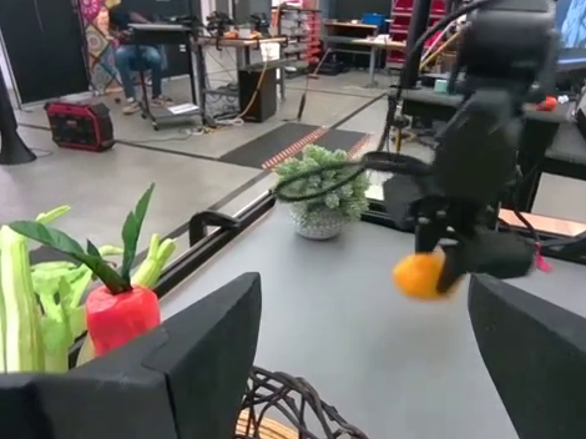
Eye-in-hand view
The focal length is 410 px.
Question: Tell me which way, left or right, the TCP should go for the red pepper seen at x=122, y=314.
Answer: left

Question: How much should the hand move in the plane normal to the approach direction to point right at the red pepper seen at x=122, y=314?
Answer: left: 12.9 cm and down: 7.4 cm

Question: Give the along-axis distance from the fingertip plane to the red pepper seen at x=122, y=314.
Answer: 10.0 cm

